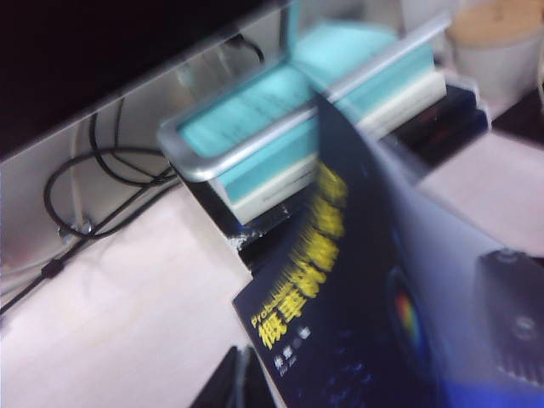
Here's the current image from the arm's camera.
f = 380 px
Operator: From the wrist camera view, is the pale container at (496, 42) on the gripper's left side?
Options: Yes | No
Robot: No
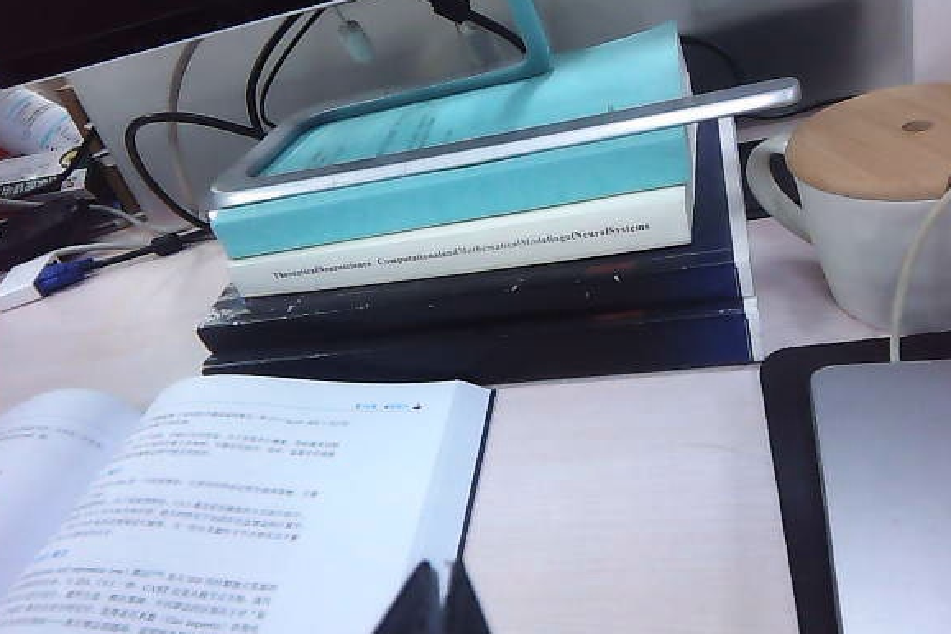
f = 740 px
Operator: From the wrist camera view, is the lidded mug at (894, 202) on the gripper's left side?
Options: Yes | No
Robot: No
